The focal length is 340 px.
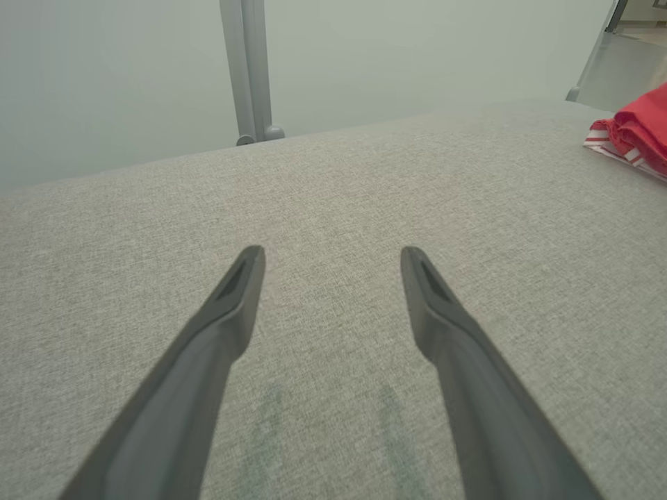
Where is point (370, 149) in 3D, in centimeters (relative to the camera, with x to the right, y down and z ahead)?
(3.6, -9.9, 33.1)

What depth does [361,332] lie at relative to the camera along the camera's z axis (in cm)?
17.0

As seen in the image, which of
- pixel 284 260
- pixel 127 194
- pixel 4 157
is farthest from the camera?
pixel 4 157

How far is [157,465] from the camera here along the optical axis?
0.055 m

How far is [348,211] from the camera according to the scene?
0.798 ft

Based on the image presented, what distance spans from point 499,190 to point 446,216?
2.60 inches

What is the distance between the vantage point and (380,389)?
15.0cm

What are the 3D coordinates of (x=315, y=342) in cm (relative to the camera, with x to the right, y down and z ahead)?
(-0.9, 4.4, 16.4)

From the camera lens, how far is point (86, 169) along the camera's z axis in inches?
21.66

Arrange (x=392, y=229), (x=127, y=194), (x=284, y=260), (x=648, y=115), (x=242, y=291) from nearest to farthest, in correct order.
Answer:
1. (x=242, y=291)
2. (x=284, y=260)
3. (x=392, y=229)
4. (x=127, y=194)
5. (x=648, y=115)

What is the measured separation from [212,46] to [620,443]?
25.66 inches

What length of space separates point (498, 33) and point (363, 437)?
95.2 centimetres

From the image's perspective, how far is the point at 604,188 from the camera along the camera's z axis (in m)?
0.291

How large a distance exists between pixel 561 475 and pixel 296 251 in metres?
0.171

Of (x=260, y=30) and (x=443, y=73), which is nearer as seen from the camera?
(x=260, y=30)

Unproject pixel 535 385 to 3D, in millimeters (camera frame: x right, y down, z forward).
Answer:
(92, 62, 157)

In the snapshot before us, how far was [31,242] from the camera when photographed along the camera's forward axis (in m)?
0.208

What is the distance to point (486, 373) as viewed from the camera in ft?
0.219

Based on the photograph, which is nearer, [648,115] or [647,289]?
[647,289]

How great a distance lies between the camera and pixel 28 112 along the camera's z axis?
468 millimetres

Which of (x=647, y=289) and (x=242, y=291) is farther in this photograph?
(x=647, y=289)

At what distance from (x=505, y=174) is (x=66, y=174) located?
0.650 metres

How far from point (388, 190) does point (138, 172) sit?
22.1cm
